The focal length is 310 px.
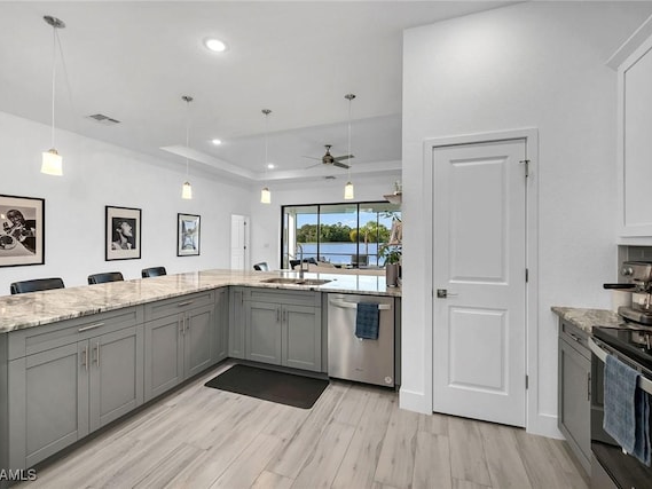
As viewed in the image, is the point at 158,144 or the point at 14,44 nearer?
the point at 14,44

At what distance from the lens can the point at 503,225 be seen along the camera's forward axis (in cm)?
224

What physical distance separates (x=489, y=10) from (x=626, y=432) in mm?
2671

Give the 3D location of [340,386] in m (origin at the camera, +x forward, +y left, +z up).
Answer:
(2.91, -0.14, -1.33)

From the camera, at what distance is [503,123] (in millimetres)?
2244

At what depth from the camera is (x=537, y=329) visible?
2.16 m

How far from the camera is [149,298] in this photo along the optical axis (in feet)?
7.80

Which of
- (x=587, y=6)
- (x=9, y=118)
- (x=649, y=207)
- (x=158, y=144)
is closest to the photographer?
(x=649, y=207)

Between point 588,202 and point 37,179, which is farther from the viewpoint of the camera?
point 37,179

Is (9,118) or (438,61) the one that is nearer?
(438,61)

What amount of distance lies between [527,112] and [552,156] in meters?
0.36

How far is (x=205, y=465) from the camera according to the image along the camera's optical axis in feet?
6.04

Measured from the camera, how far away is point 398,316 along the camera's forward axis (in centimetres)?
274

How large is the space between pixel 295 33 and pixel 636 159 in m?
2.46

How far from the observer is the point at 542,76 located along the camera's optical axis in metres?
2.17

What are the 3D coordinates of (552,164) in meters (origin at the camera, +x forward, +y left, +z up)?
(2.14, -1.56, 0.55)

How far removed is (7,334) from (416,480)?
2315mm

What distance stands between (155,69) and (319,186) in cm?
577

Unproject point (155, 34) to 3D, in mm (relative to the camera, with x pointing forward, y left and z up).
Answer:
(2475, 1368, 1679)

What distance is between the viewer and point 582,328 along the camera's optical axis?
1714 millimetres

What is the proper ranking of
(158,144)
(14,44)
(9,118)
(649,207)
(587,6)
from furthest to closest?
1. (158,144)
2. (9,118)
3. (14,44)
4. (587,6)
5. (649,207)

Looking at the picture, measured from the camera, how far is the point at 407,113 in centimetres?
249

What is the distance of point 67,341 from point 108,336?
0.84 feet
